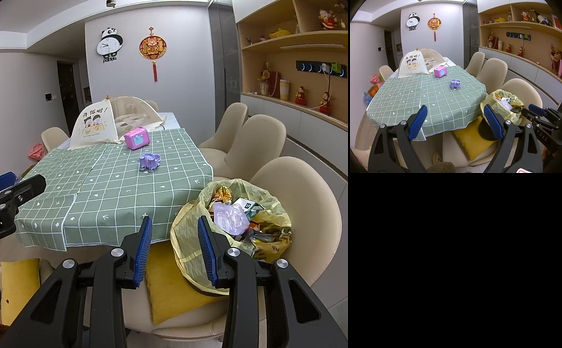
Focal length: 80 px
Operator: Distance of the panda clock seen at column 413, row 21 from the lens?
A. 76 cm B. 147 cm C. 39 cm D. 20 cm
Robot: B
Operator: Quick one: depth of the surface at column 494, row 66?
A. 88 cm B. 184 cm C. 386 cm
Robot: A
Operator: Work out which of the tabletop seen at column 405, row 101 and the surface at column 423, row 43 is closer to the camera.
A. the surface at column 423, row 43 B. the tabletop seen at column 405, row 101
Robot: B
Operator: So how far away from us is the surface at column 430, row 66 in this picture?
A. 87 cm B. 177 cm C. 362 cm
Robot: A
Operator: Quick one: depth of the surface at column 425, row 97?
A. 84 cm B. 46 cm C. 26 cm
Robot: B
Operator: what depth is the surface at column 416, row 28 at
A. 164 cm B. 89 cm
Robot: A
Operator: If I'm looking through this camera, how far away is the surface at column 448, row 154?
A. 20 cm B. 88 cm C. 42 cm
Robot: C
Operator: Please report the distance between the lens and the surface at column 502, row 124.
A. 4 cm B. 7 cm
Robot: B
